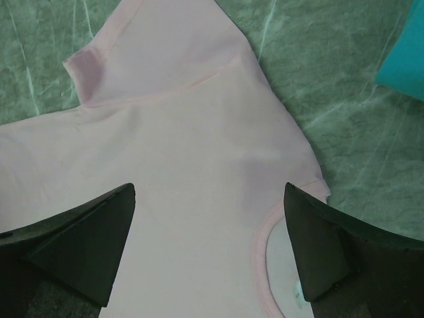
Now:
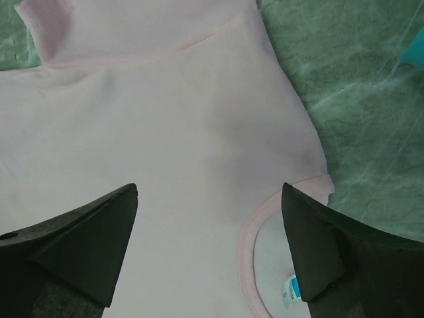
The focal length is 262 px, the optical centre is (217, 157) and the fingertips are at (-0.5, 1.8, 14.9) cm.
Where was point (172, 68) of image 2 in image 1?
[186, 101]
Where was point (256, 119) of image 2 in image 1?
[260, 137]
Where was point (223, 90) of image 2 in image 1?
[230, 115]
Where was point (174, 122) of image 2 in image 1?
[190, 145]
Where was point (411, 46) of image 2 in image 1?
[380, 70]
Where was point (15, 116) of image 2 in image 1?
[55, 150]
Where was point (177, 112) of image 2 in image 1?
[192, 136]
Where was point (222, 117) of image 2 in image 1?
[230, 137]
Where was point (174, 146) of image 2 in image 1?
[191, 164]
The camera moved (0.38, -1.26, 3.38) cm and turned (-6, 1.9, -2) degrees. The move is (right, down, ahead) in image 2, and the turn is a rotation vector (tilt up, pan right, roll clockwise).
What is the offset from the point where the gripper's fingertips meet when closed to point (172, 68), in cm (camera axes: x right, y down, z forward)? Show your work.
In image 1: (186, 101)
Lens distortion: small
Without the rotation = (186, 101) rotated by (6, -1.9, 2) degrees = (179, 70)
Parallax in x = 179 - 172 = 7 px, too small to triangulate
Depth by eye: about 20.6 cm
Right of the camera = (x - centre x) * depth / focal length = (172 - 217) * 20.6 / 262 = -3.5 cm
Down from the camera = (y - centre y) * depth / focal length = (68 - 157) * 20.6 / 262 = -7.0 cm
From the fingertips = (right, down, depth) - fingertips = (-3.5, -7.0, 20.6) - (-0.5, 1.8, 14.9) = (-3.0, -8.8, 5.7) cm
If I closed now, would that point be between the fingertips? no
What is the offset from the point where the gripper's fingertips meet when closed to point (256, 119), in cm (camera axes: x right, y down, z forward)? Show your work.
In image 1: (260, 137)
Lens distortion: small
Without the rotation = (260, 137) rotated by (6, -1.9, 2) degrees = (253, 111)
Parallax in y = 111 - 119 = -8 px, too small to triangulate
Depth by eye: about 20.0 cm
Right of the camera = (x - centre x) * depth / focal length = (256 - 217) * 20.0 / 262 = 3.0 cm
Down from the camera = (y - centre y) * depth / focal length = (119 - 157) * 20.0 / 262 = -2.9 cm
From the fingertips = (right, down, depth) - fingertips = (3.0, -2.9, 20.0) - (-0.5, 1.8, 14.9) = (3.5, -4.7, 5.1) cm
If I closed now, would that point be between the fingertips? no
